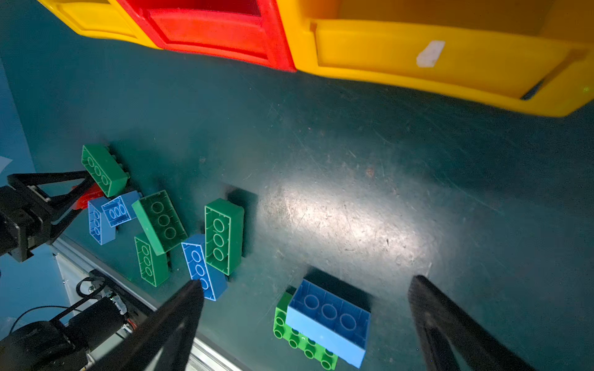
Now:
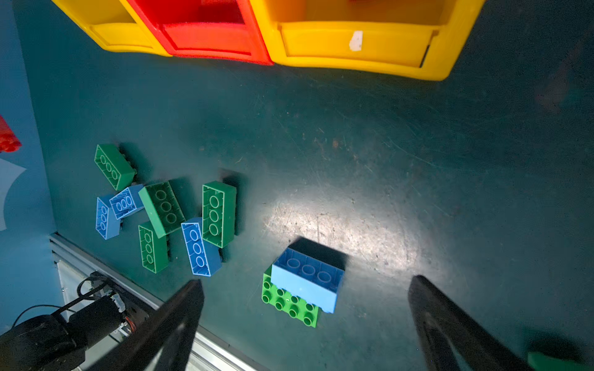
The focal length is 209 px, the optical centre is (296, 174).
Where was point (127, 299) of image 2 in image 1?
[128, 301]
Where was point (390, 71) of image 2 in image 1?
[470, 98]
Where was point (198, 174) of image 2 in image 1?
[199, 187]
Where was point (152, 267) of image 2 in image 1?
[151, 280]
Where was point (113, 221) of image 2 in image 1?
[107, 228]
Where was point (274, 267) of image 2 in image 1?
[290, 308]
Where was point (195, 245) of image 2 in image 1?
[197, 266]
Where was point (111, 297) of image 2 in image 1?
[112, 299]
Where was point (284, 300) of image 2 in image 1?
[299, 338]
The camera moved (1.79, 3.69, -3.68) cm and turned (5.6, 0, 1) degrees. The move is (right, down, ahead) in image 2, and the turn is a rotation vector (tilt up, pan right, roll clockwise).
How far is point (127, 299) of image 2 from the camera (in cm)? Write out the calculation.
Same point in image 1: (128, 301)
Lens distortion: small, but non-square pixels can throw off triangulation
Depth by eye ≈ 37.9 cm
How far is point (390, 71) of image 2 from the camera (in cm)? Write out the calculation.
Same point in image 1: (470, 98)
Lens distortion: small, but non-square pixels can throw off triangulation
Depth by eye ≈ 13.2 cm
